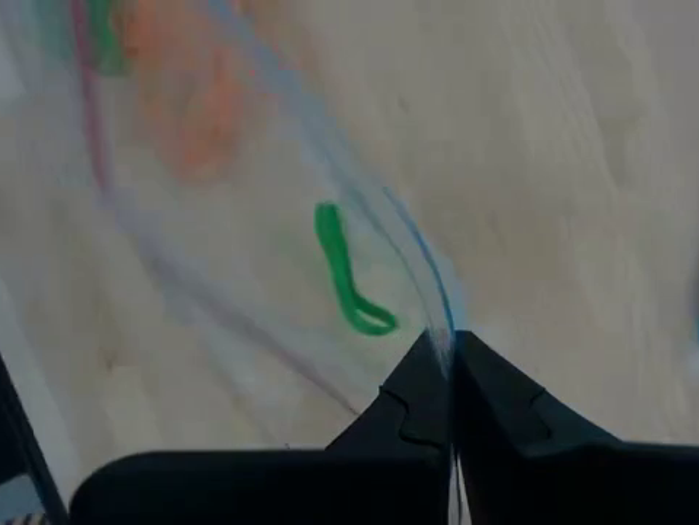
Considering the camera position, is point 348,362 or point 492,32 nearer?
point 492,32

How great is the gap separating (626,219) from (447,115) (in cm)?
13.7

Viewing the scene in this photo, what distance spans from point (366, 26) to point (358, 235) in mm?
142

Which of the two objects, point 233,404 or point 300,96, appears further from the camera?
point 233,404

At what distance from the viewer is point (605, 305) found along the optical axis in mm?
303

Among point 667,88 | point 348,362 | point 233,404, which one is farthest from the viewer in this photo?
point 233,404

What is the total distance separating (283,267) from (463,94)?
0.177m

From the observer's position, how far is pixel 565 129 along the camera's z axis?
29.7 cm

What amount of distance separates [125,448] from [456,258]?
31.6cm

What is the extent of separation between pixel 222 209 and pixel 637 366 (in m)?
0.316

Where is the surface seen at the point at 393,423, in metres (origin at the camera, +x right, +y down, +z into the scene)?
(0.006, 0.021, 0.062)

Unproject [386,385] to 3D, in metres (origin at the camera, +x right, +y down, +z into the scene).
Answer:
(0.006, 0.019, 0.074)

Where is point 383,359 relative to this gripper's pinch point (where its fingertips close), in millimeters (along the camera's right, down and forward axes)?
(4, 52, 240)

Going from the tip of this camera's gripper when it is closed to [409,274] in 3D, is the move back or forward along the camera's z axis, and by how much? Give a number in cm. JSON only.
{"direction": "forward", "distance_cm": 22.8}

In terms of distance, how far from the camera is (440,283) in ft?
1.083

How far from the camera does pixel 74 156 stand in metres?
0.391

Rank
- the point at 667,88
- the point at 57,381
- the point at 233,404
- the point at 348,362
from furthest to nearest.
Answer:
the point at 57,381 → the point at 233,404 → the point at 348,362 → the point at 667,88

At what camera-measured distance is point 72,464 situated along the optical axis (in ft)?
1.407

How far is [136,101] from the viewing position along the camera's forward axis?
1.220ft

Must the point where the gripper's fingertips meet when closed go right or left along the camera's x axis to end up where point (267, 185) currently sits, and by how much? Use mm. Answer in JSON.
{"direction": "left", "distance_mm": 81}

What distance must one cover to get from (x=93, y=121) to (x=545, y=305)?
1.193ft

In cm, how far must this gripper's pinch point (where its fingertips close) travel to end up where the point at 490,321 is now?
23.1

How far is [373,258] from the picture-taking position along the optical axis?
1.116 feet

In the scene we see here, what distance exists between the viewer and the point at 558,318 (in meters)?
0.312

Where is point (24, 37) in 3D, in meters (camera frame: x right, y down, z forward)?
(-0.248, -0.173, 0.390)

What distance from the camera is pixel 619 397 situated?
30.7cm

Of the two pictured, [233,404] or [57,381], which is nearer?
[233,404]
